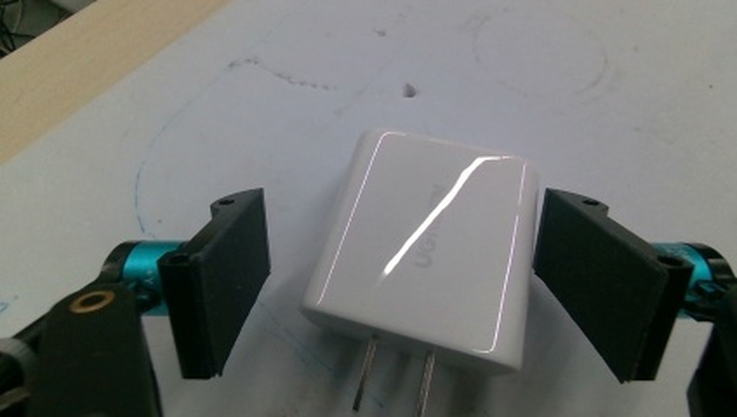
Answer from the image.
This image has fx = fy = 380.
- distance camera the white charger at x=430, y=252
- 0.080 m
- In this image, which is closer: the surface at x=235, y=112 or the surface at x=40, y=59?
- the surface at x=235, y=112
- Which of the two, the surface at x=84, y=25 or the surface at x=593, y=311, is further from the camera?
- the surface at x=84, y=25
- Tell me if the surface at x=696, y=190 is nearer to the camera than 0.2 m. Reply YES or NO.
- YES
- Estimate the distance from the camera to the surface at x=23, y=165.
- 0.125 m
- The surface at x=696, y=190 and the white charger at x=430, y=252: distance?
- 0.096 m
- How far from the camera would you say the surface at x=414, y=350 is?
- 0.076 m
